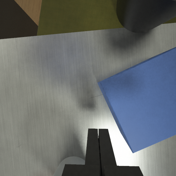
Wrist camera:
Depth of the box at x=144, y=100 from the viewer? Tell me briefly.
It's roughly 111 millimeters from the lens.

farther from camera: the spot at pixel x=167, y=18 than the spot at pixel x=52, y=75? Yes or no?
no

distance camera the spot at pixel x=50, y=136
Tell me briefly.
It's roughly 166 millimeters from the lens.

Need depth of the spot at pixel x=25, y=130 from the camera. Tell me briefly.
Close to 167 millimeters.

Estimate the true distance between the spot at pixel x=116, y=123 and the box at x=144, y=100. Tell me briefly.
Roughly 65 millimeters in a straight line.

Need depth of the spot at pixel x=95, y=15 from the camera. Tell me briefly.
Depth: 158 millimeters.

